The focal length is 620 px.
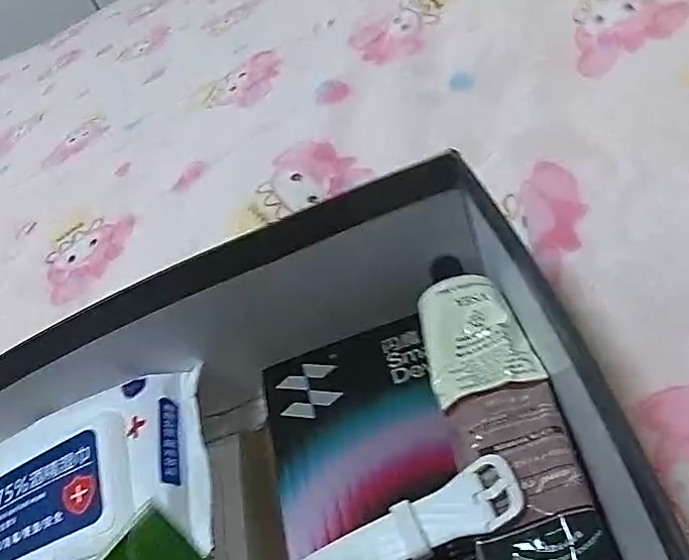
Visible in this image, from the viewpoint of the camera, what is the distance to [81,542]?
20.2 cm

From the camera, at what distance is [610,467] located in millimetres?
144

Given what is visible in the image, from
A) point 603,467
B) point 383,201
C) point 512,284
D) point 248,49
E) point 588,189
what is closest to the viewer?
point 603,467

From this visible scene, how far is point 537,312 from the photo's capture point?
0.586 feet

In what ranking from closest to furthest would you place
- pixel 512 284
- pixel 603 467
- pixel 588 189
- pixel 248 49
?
pixel 603 467 < pixel 512 284 < pixel 588 189 < pixel 248 49

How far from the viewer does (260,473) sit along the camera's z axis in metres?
0.23

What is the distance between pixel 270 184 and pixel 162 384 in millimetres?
186

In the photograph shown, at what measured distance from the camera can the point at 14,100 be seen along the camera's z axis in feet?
2.68

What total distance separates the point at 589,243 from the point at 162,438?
0.20 metres

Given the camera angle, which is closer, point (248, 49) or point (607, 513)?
point (607, 513)

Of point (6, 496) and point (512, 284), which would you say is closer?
point (512, 284)

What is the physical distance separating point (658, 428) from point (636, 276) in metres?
0.07

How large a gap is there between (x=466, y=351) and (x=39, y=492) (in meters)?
0.18

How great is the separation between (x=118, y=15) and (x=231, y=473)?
91.8 centimetres

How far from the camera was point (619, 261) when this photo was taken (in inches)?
9.69

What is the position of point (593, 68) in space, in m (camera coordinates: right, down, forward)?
(0.141, -0.130, 0.328)

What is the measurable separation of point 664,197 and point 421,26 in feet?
0.85

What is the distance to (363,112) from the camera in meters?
0.42

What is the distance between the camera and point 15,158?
642 mm

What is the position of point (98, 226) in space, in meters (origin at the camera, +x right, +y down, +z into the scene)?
(-0.189, -0.048, 0.458)

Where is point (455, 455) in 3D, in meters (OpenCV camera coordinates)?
(0.035, 0.055, 0.189)

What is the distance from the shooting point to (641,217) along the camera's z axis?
25.5cm
